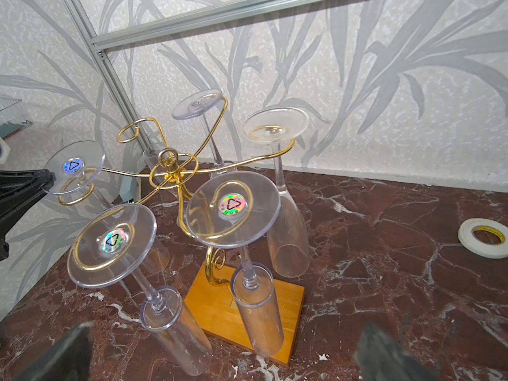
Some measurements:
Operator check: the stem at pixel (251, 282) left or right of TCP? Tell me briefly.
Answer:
From what I can see, right.
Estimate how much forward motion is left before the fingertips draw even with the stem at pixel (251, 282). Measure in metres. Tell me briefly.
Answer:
0.129 m.
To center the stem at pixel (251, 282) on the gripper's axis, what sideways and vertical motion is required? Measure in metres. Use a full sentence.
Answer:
It's 0.031 m to the right and 0.110 m down in the gripper's frame.
